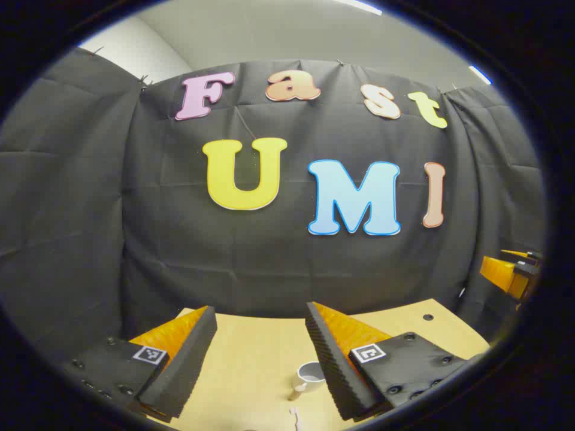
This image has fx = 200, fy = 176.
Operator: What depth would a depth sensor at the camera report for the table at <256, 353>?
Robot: 448 mm.
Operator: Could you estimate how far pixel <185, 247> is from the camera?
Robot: 795 mm.
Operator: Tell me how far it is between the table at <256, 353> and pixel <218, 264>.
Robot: 495 mm.
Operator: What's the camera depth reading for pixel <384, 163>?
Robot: 808 mm.
